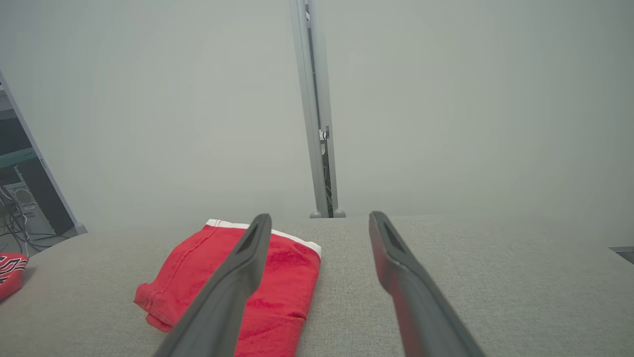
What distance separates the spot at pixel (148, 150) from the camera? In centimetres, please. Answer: 77.3
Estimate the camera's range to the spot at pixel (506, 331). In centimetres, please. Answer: 21.6
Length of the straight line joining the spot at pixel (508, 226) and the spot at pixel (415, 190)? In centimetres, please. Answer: 34.5
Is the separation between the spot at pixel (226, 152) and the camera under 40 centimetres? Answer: nope
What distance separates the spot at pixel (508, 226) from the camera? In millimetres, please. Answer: 382
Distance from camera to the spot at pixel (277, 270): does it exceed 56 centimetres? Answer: nope
